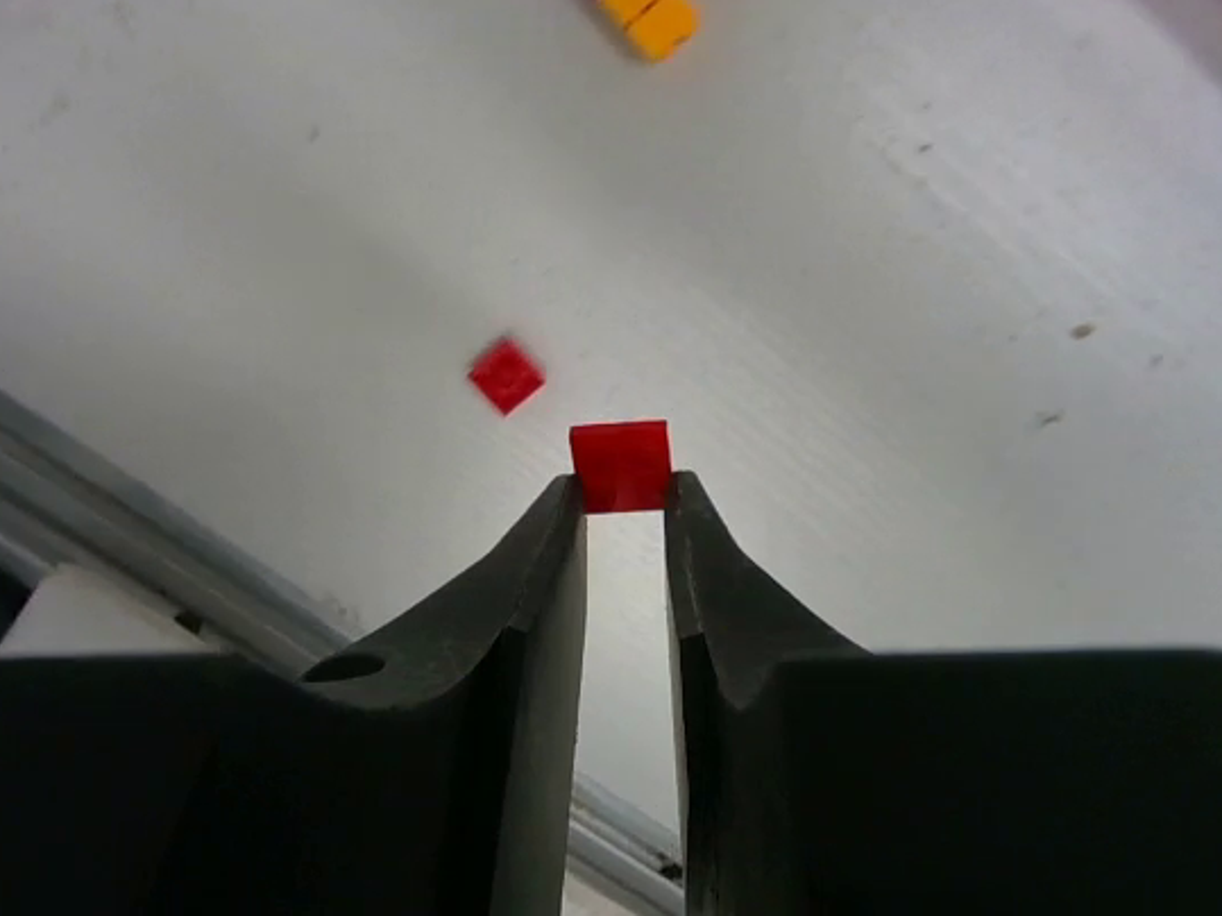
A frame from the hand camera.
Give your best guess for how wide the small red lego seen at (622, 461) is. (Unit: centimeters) 1.5 cm.
